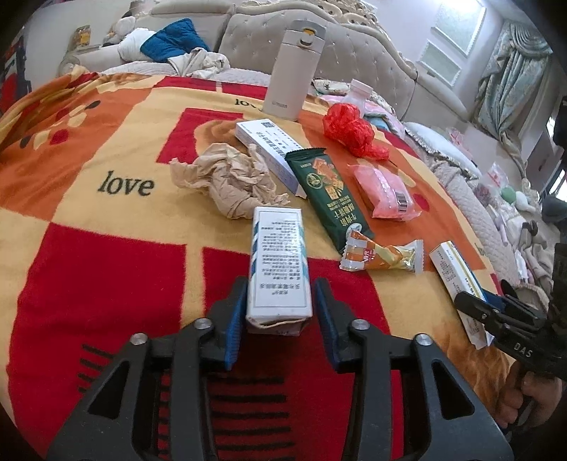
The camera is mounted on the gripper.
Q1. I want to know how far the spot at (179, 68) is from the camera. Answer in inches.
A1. 34.5

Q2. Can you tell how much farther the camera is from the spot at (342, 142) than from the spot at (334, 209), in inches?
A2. 4.9

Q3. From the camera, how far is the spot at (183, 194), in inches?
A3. 6.2

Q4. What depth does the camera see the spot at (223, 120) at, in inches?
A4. 10.1

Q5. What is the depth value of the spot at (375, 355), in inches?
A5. 2.3

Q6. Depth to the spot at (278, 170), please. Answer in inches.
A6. 7.8

